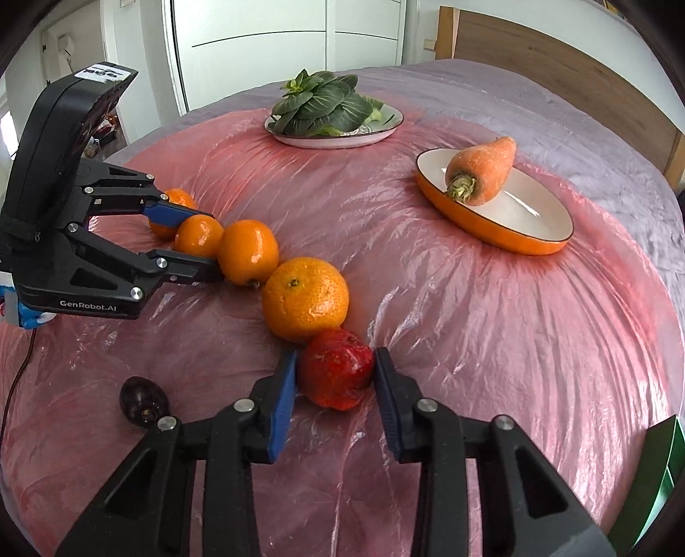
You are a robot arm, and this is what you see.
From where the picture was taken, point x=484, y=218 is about 16.1 cm away.
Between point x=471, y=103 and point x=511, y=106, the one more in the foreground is point x=471, y=103.
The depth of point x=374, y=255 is 15.5 cm.
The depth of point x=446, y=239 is 16.8 cm.
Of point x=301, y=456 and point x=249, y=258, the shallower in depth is point x=301, y=456.
